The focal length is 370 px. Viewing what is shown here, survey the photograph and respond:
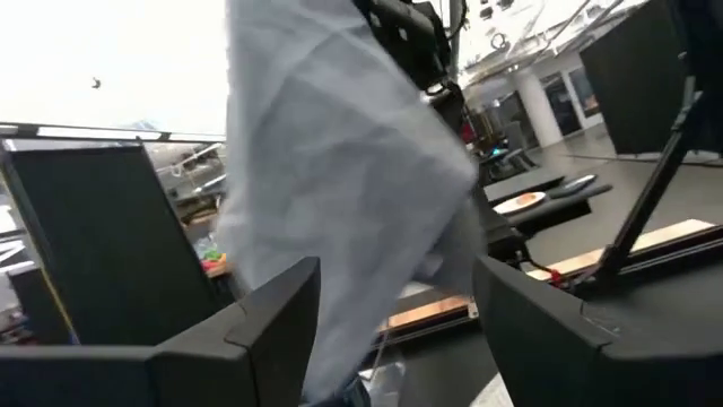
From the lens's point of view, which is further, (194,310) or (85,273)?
(194,310)

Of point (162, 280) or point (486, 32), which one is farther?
point (486, 32)

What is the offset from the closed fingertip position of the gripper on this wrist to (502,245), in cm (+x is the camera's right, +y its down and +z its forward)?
(20.6, 4.2, 46.5)

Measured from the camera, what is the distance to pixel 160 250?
158.5 cm

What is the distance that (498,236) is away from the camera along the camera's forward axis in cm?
57.6

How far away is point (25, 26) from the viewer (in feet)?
8.63

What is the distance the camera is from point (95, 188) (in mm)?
1463

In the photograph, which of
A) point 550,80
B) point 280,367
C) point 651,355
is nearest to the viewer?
point 651,355

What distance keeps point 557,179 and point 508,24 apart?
421.1 centimetres

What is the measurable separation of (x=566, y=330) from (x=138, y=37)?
3978mm

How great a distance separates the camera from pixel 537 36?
4.47 m

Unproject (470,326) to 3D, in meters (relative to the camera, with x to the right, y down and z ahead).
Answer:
(0.180, 0.203, 0.621)

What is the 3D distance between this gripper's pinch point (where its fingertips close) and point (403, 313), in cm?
71.3

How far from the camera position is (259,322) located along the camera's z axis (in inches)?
2.60

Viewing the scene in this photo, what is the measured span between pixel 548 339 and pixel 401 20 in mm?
310

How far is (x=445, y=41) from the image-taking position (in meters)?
0.39

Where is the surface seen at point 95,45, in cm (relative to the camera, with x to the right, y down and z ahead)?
(-223.2, -133.5, 300.0)

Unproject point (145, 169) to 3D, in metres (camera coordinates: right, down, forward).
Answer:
(-1.001, -0.173, 1.657)

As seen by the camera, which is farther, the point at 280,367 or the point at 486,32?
the point at 486,32

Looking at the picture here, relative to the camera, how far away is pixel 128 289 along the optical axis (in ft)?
4.70

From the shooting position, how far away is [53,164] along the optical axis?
1.38m

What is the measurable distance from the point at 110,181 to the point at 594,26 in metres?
5.15

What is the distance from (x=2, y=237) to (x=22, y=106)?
2.63 m

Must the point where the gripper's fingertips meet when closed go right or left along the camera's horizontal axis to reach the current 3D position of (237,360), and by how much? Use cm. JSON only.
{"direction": "left", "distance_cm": 2.9}

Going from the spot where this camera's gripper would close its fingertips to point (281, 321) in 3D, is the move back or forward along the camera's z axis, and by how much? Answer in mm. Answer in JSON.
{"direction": "back", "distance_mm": 38}

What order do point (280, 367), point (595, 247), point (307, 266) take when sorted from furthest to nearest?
point (595, 247) > point (307, 266) > point (280, 367)

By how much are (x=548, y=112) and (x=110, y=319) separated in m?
4.87
